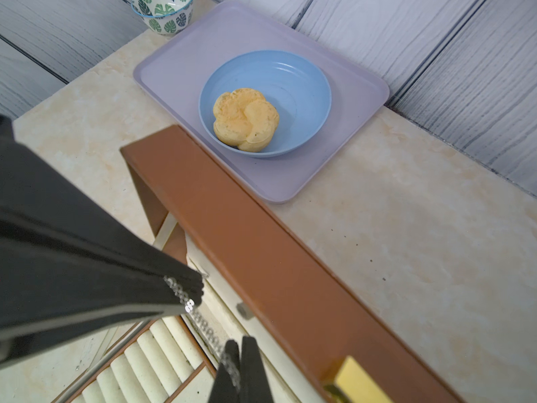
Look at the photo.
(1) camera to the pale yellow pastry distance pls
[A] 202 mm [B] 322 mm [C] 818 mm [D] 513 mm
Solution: B
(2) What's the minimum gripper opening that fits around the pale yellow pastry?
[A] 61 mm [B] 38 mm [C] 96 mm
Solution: C
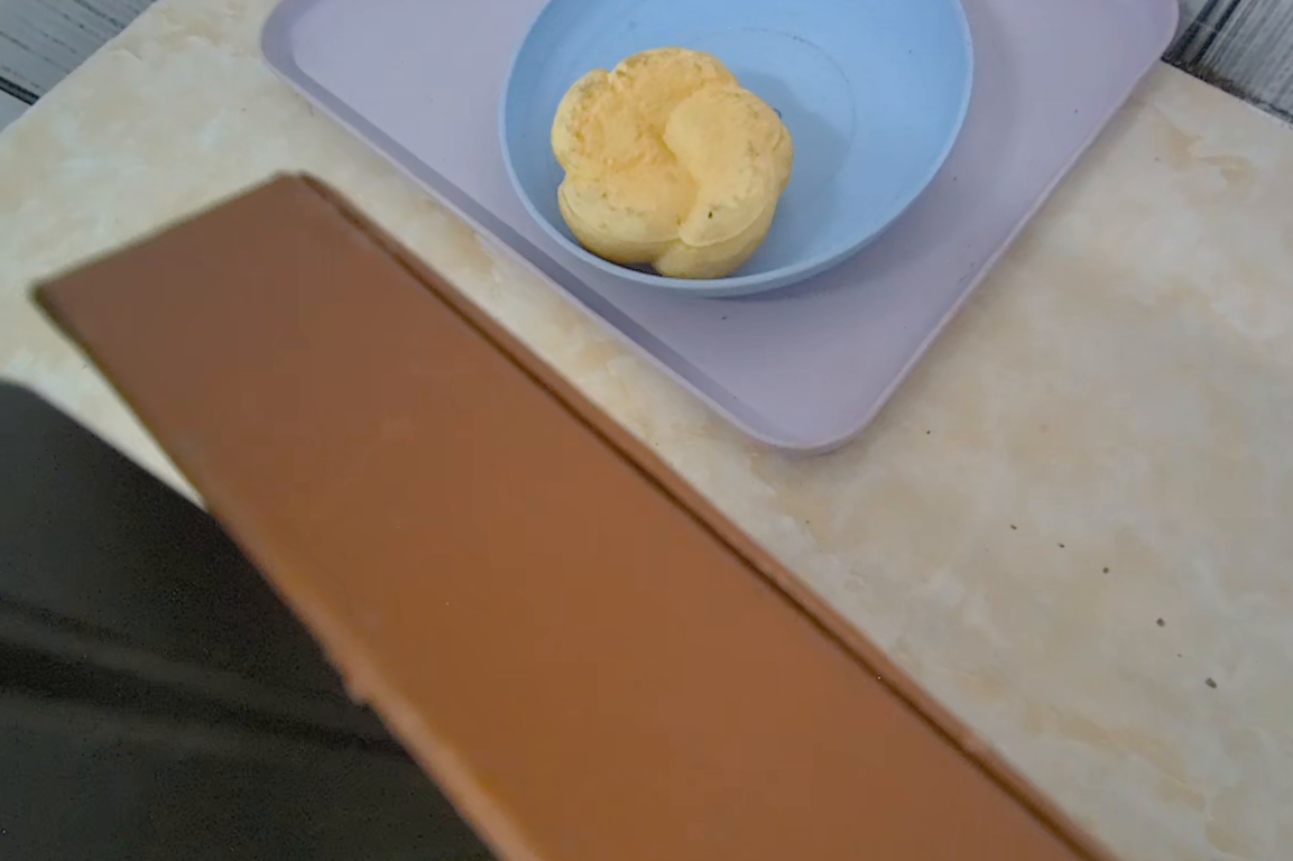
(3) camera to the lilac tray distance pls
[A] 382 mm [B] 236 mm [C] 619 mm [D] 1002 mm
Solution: A
